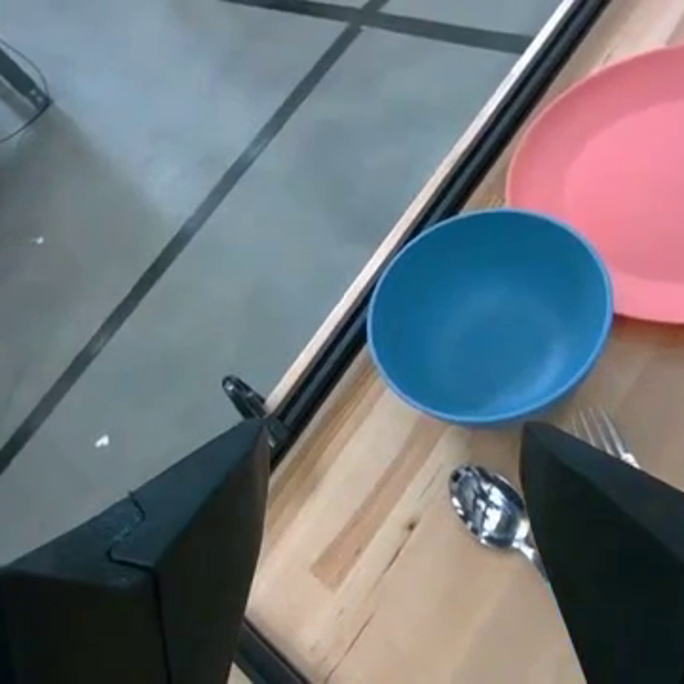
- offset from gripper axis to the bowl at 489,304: 0.089 m right and 0.065 m down
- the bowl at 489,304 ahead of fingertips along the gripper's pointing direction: 0.325 m
